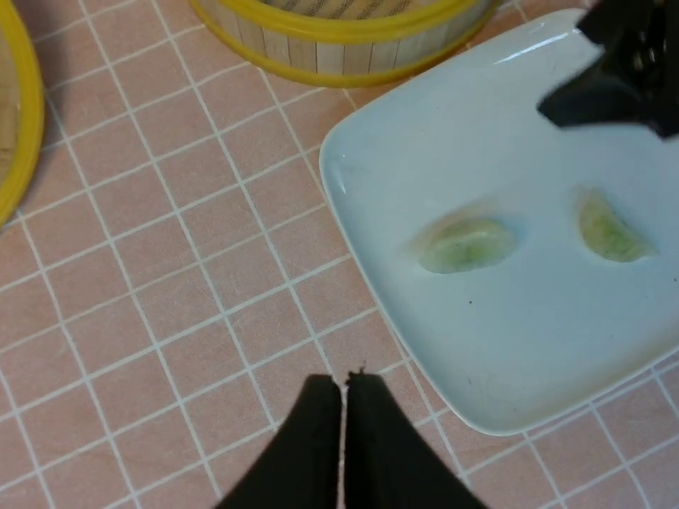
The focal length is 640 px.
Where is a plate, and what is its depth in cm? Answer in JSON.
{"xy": [528, 331], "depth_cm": 42.0}
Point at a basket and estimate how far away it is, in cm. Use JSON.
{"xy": [330, 43], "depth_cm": 39.4}
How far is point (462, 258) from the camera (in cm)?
41.1
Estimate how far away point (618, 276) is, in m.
0.43
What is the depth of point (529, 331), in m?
0.42
